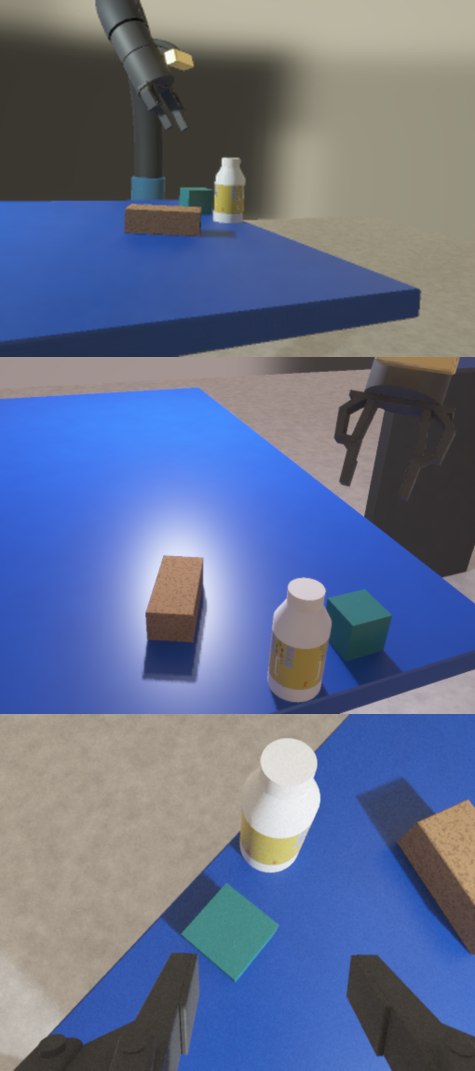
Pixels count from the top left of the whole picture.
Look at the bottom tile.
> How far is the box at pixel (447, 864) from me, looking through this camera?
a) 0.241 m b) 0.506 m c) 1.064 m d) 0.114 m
a) 0.241 m
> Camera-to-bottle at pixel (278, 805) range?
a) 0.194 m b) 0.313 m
a) 0.194 m
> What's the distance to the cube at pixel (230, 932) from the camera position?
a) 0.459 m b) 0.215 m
b) 0.215 m
